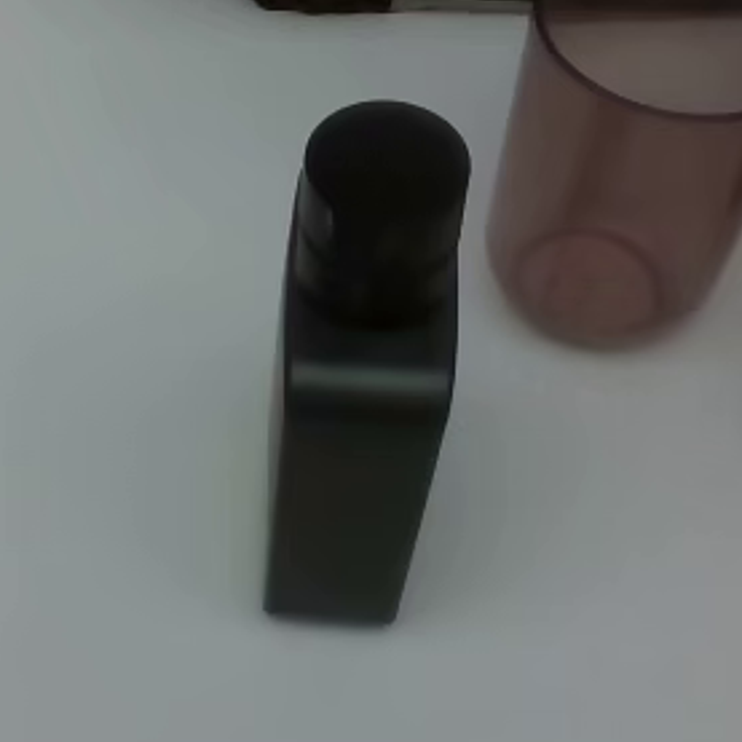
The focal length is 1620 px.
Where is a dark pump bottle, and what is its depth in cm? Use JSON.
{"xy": [368, 287], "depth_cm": 30.6}
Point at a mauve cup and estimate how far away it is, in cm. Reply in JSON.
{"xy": [679, 52], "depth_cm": 40.0}
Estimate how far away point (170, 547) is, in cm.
39.7
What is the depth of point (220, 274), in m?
0.449
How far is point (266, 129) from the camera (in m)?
0.481
